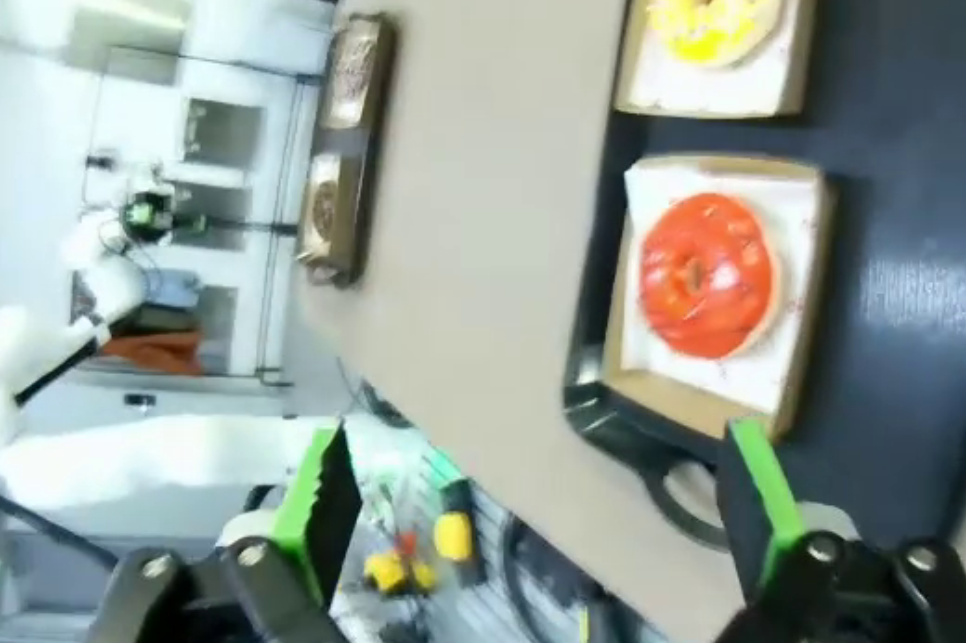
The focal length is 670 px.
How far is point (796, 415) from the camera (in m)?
0.331
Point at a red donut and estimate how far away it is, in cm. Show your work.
Location: (708, 266)
Edge pixels: (708, 194), (708, 357)
Apparent size = 357 − 194 = 163 px
Actual size ≈ 8.7 cm
Distance from the camera = focal length × actual size / apparent size = 670 × 8.7 / 163 = 35.8 cm
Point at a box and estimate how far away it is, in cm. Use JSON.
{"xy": [762, 84], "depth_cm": 34.7}
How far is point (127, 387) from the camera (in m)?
3.683
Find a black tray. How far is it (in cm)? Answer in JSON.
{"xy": [918, 121], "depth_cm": 28.8}
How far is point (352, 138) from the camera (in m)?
0.885
